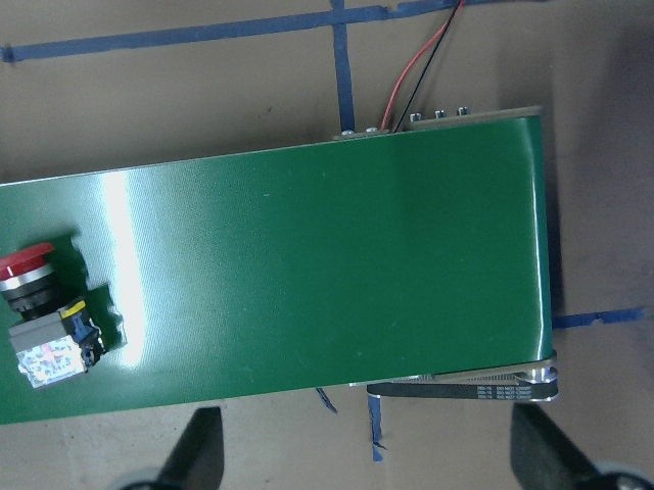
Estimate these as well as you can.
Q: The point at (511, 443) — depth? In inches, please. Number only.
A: 5.8
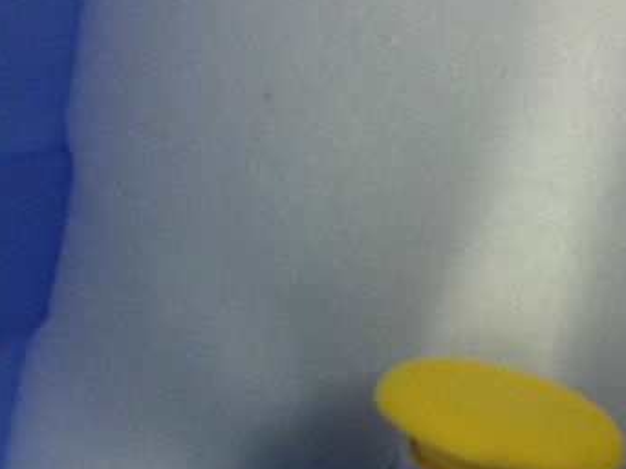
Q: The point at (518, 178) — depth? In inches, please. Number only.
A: 6.2
